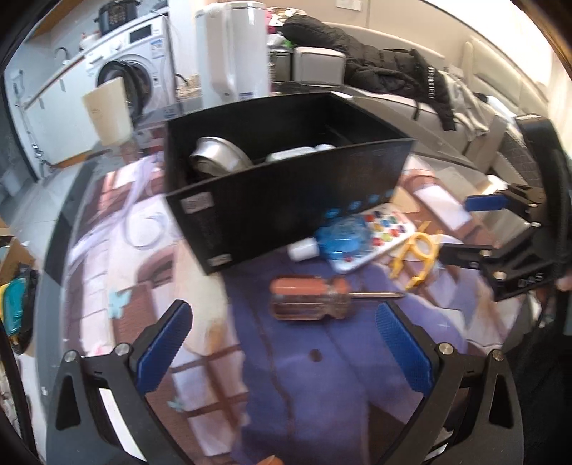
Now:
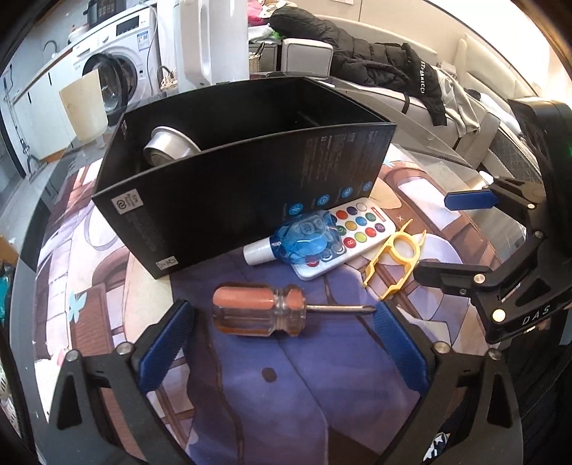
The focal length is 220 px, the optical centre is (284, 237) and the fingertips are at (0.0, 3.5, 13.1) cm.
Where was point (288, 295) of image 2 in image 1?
[335, 284]
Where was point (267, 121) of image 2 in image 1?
[300, 133]
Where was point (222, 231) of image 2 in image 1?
[271, 231]
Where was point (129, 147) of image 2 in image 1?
[176, 154]
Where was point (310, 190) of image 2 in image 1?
[345, 197]
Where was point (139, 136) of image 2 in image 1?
[181, 144]
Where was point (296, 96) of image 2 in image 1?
[324, 111]
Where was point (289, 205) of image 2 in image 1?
[327, 209]
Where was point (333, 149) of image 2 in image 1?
[365, 162]
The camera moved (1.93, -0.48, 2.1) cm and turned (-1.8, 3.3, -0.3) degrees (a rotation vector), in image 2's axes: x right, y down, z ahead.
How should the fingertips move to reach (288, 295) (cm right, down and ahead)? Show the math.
Match in image 1: (335, 284)
Lens distortion: small
Corrected for the turn = (335, 284) rotated by (1.8, -3.3, 0.3) degrees = (321, 277)
Shift in x = 321 − 288 = 33 px
Pixels from centre = 321 − 284 = 37 px
Depth = (focal length × move right − pixels from centre × move ahead) ÷ shift = (220 × 1.93 − 37 × 2.1) ÷ 33 = (424.6 − 77.7) ÷ 33 = 346.9 ÷ 33 = 10.5 cm
Right of the camera = (x − centre x) × depth ÷ focal length = (288 − 284) × 10.5 ÷ 220 = 0.2 cm
Down from the camera = (y − centre y) × depth ÷ focal length = (295 − 237) × 10.5 ÷ 220 = 2.8 cm
Offset = (right, down, depth) − fingertips = (0.2, 2.8, 10.5) − (0.0, 3.5, 13.1) = (0.2, -0.7, -2.6) cm
Is that point where the fingertips would close? maybe
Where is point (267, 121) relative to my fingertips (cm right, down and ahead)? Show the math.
Match in image 1: (300, 133)
Lens distortion: too large to triangulate
Depth by eye ≈ 19.6 cm
Right of the camera ≈ -1.7 cm
Down from the camera ≈ -11.6 cm
Offset = (right, down, depth) − fingertips = (-1.7, -11.6, 19.6) − (0.0, 3.5, 13.1) = (-1.7, -15.1, 6.5) cm
Is that point where the fingertips would close? no
